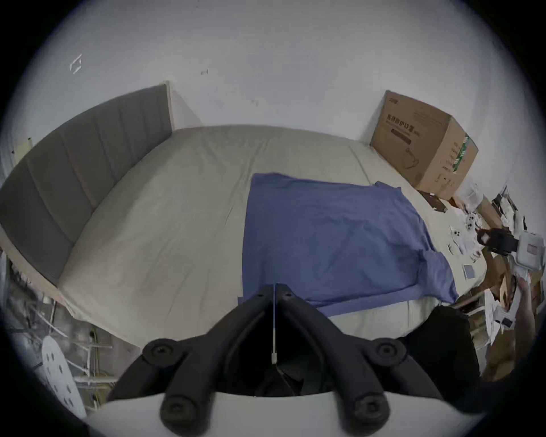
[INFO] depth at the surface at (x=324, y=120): 96 cm
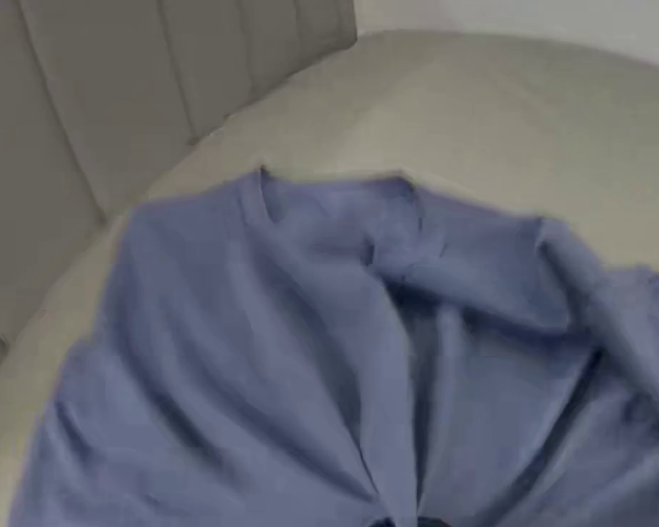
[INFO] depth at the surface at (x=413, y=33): 87 cm
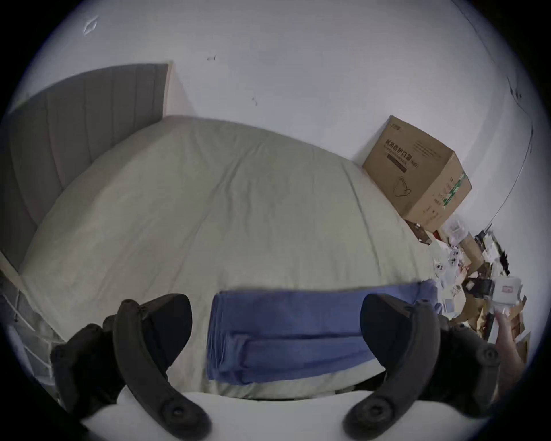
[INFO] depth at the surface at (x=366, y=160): 112 cm
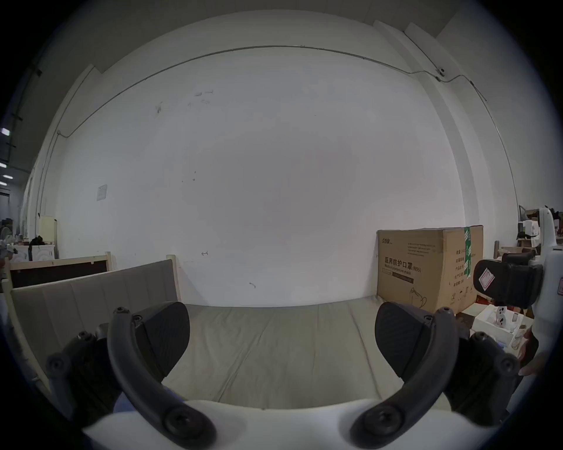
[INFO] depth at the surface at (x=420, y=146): 113 cm
